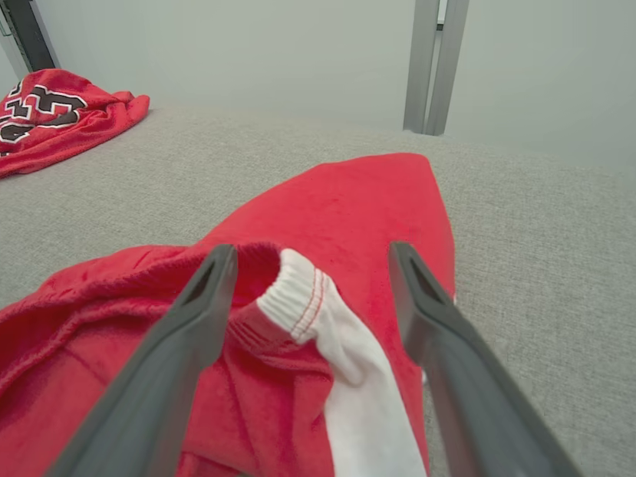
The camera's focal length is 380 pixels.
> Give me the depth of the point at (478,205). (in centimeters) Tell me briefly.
28.4 cm, roughly.
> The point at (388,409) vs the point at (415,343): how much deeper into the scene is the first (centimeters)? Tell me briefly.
I'd say 4.2 cm.
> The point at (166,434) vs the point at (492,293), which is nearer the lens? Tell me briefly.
The point at (166,434) is nearer the lens.
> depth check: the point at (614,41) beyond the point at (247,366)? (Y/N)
Y
